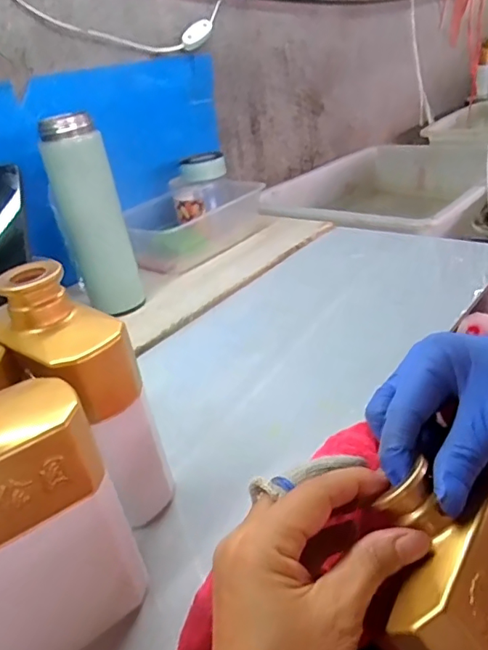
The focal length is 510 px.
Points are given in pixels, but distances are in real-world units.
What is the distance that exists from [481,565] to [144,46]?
2.428 ft

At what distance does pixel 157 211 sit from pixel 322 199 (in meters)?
0.456

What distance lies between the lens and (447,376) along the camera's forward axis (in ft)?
0.825

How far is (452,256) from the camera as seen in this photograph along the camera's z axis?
0.625 meters

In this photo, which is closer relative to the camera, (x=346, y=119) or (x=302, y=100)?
(x=302, y=100)

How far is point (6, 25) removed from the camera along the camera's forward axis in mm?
564

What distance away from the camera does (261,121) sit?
0.925m

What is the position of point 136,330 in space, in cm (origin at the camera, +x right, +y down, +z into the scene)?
(-11.7, 0.6, 55.8)

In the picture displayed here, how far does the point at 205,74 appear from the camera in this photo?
0.776m

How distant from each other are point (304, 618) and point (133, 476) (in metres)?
0.148

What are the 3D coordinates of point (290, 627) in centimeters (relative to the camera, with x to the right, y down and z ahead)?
(1.7, 11.3, 19.0)

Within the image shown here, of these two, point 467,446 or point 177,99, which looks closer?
point 467,446

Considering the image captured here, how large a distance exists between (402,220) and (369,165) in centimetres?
46.0

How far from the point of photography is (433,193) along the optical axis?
3.648 ft

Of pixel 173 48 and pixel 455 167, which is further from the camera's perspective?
pixel 455 167

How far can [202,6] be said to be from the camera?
2.500 ft

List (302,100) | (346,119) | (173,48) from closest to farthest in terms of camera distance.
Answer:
(173,48)
(302,100)
(346,119)

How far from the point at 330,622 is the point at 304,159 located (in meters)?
0.971

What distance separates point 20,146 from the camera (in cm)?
58.5

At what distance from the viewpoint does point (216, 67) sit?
0.800m

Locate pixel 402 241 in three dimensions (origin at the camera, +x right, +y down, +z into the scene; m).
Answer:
(0.207, -0.108, 0.669)

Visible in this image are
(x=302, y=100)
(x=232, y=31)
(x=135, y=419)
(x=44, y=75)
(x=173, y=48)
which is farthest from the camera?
(x=302, y=100)

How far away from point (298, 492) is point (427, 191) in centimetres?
103.3
